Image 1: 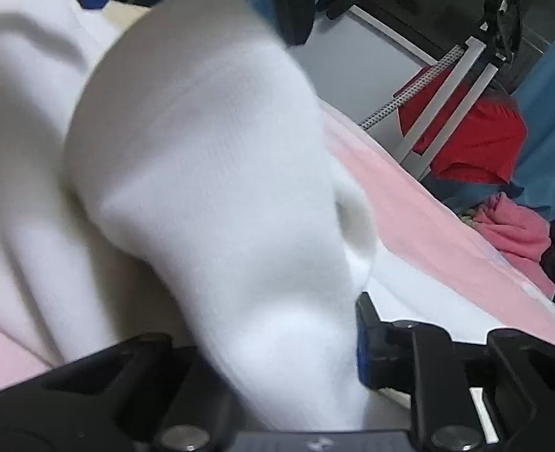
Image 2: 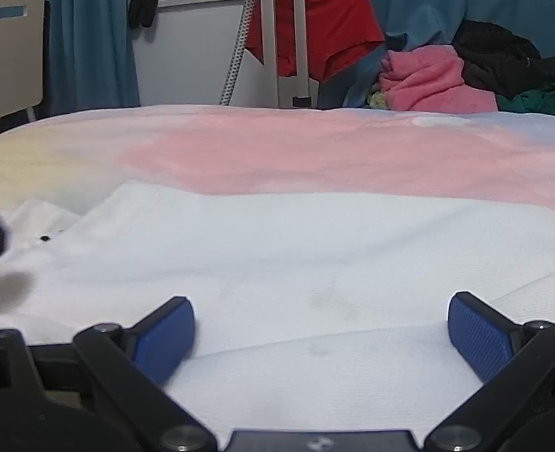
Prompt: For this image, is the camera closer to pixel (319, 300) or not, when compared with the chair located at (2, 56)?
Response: Yep.

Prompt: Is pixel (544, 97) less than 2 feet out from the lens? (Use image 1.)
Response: Nope.

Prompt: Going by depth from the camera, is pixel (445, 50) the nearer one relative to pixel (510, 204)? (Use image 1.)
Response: Nope.

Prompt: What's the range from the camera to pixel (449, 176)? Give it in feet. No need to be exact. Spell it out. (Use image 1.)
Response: Four feet.

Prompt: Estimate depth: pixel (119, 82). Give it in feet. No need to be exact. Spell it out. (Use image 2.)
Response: Six feet.

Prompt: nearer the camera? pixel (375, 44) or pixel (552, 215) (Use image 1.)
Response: Pixel (552, 215).

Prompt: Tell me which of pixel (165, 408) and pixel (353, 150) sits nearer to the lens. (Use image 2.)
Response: Pixel (165, 408).

